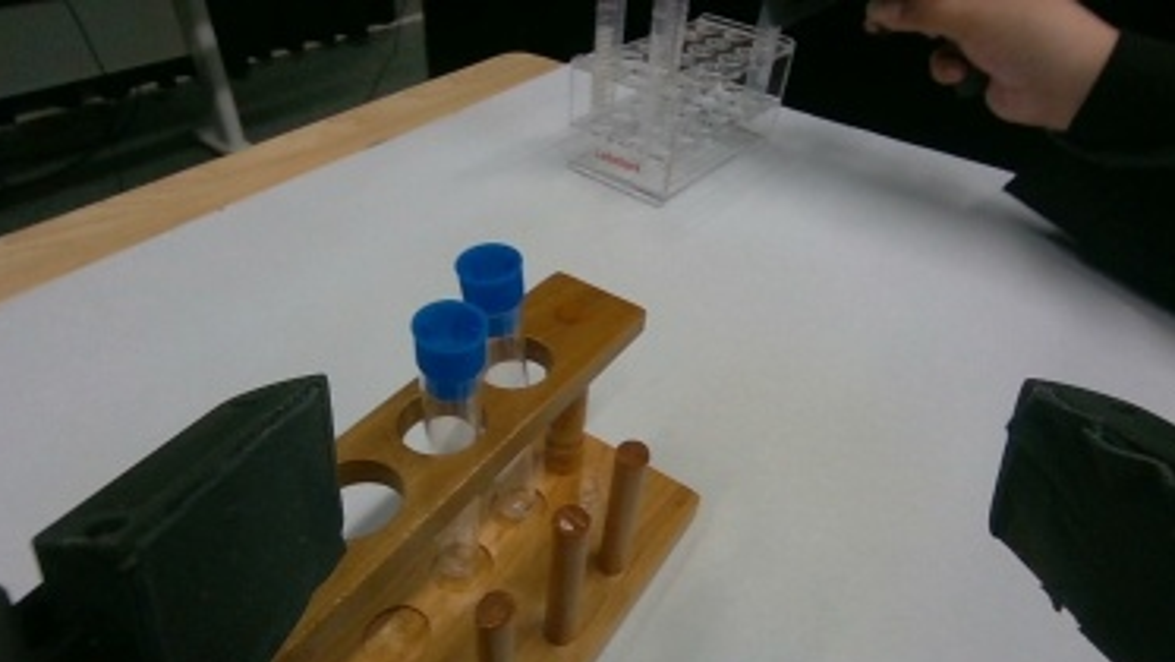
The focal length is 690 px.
I need the width of the blue cap at (445, 323). [m] Tell me briefly. Approximately 0.014 metres.
